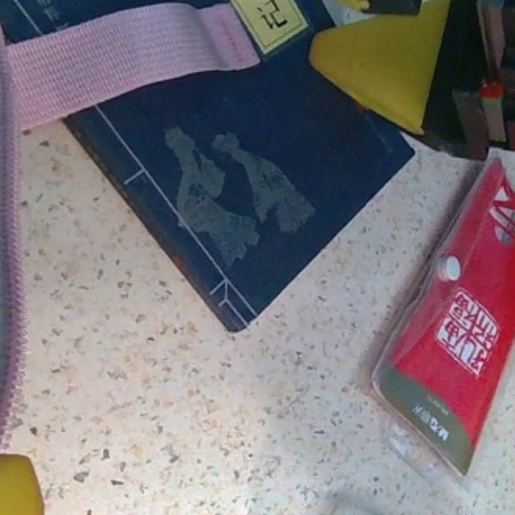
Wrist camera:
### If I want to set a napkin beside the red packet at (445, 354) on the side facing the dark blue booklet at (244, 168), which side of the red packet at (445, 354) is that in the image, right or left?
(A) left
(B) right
(A)

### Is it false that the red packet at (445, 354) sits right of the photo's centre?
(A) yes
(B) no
(B)

